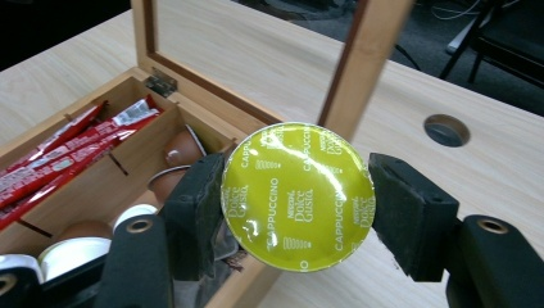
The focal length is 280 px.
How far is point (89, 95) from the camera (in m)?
0.258
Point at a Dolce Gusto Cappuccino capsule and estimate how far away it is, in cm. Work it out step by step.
Position in the image: (299, 200)
Opposite edges: (222, 197), (374, 197)
Size in pixels = 374 - 222 = 152 px
Real size ≈ 4.6 cm
Distance = focal length * real size / size in pixels = 280 * 4.6 / 152 = 8.5 cm
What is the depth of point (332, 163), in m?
0.086
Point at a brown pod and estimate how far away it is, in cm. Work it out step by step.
Position in the image: (184, 150)
Opposite edges: (167, 161), (197, 139)
Size in pixels = sqrt((197 - 167)^2 + (161 - 139)^2) = 37 px
Real size ≈ 3.2 cm
Distance = focal length * real size / size in pixels = 280 * 3.2 / 37 = 24.2 cm
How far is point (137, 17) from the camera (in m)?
0.252
